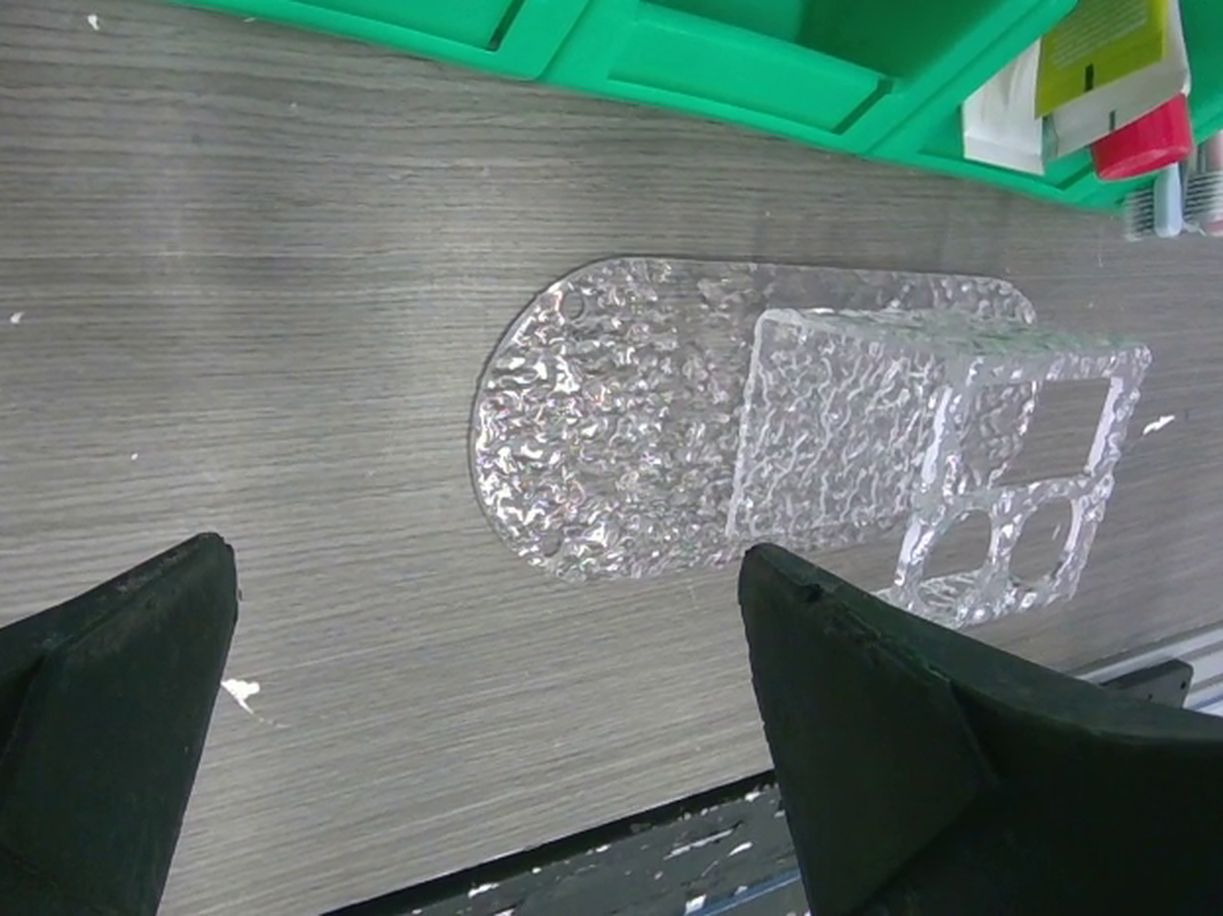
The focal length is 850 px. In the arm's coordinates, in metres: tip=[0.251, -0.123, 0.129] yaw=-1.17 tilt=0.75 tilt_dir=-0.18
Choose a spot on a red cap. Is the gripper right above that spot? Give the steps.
Red cap: pixel (1151, 144)
Going straight down, the gripper lands at: (308, 415)
Error right in the image ≈ 0.266 m
Error up in the image ≈ 0.081 m
Image right, in the arm's axes = (cos(yaw), sin(yaw)) = (cos(-1.17), sin(-1.17)) = (0.390, -0.921)
Image up, in the arm's axes = (-sin(yaw), cos(yaw)) = (0.921, 0.390)
Move = error right · image right + error up · image up = 0.266 · (0.390, -0.921) + 0.081 · (0.921, 0.390) = (0.178, -0.213) m
Target = tip + move = (0.251, -0.123) + (0.178, -0.213) = (0.429, -0.336) m
Length of the move = √(0.178² + (-0.213)²) = 0.278 m
Lined up (within 0.02 m)? 0.278 ≥ 0.02, so no
